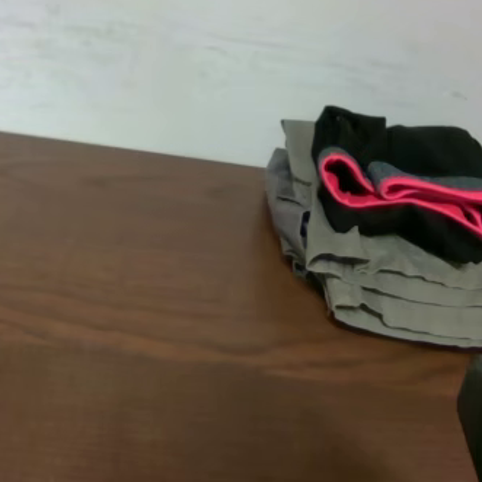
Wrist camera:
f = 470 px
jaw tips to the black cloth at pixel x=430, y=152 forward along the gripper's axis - 14.4 in.
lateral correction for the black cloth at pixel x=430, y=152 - Right.
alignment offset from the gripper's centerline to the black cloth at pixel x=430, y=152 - Right 7.6 in, down 2.3 in.
